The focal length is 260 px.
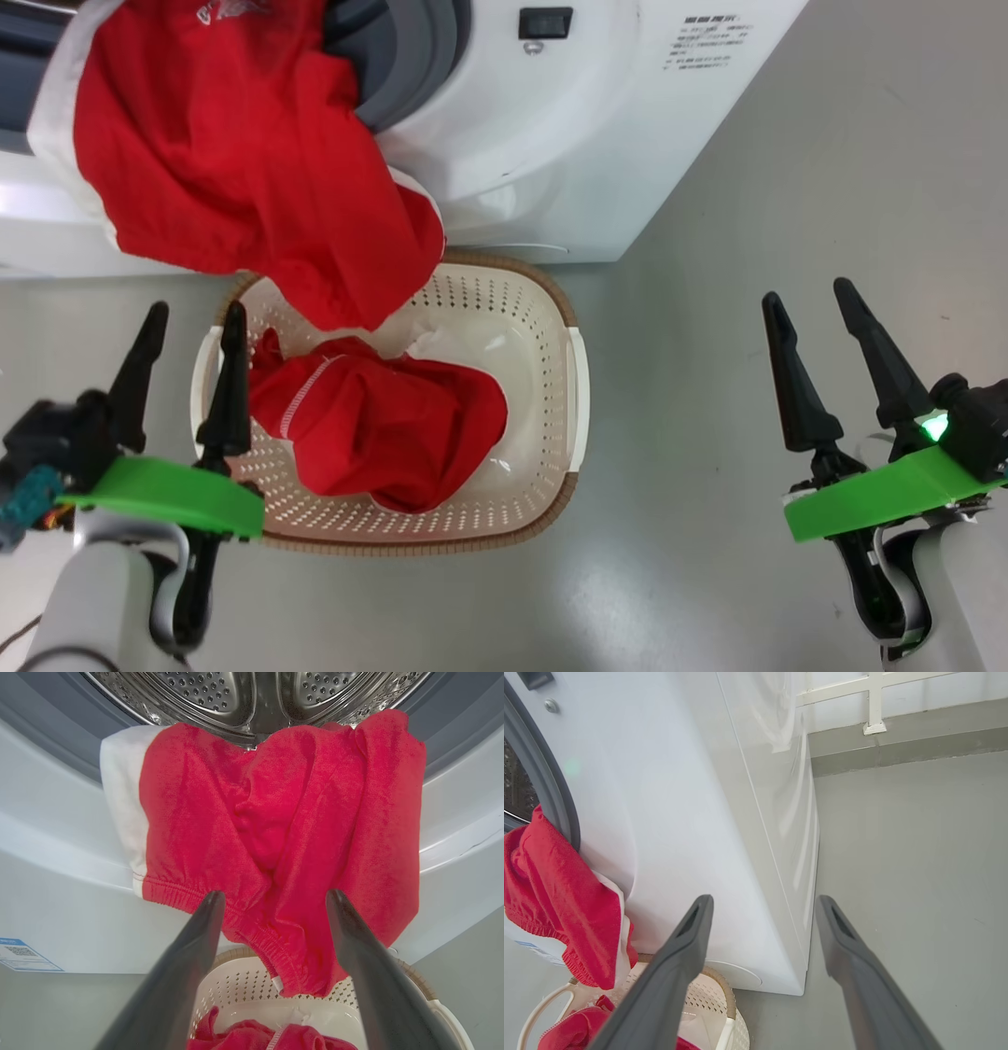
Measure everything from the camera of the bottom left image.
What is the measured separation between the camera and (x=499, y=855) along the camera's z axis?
0.681 feet

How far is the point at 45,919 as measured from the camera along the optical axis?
293mm

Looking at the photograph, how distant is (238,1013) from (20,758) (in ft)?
1.14

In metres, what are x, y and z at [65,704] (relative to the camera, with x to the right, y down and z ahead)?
(-0.123, -0.104, 0.179)

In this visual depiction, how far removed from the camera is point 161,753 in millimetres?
165

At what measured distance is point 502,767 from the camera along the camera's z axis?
0.16 meters

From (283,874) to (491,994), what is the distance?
0.58m

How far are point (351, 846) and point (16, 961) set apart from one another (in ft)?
1.67

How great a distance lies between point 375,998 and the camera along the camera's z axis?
58 millimetres

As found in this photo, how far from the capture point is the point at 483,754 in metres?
0.16

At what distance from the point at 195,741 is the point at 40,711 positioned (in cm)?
9.0

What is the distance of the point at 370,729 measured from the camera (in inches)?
6.02

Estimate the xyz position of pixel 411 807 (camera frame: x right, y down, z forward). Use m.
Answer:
(0.099, -0.033, 0.151)

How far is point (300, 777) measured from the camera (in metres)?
0.17

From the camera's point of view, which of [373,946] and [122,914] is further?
[122,914]

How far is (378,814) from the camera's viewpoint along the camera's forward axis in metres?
0.15

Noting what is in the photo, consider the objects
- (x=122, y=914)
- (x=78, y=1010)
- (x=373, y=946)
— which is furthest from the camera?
(x=78, y=1010)

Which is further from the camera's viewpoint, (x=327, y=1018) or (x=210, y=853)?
(x=327, y=1018)

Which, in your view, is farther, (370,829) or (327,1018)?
(327,1018)

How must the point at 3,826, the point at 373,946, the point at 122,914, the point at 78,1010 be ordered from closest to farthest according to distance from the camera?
1. the point at 373,946
2. the point at 3,826
3. the point at 122,914
4. the point at 78,1010

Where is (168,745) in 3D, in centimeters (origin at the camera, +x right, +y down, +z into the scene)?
(-5.1, -7.1, 16.6)

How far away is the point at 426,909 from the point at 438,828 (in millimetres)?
123

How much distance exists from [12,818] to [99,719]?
101 millimetres
